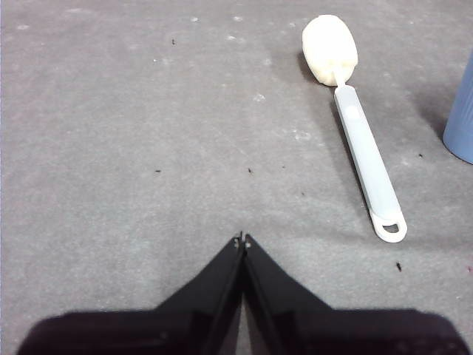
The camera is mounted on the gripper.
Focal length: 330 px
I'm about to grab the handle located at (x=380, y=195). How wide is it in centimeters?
About 2.0 cm, judging by the image.
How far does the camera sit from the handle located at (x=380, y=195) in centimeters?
Depth: 23.4 cm.
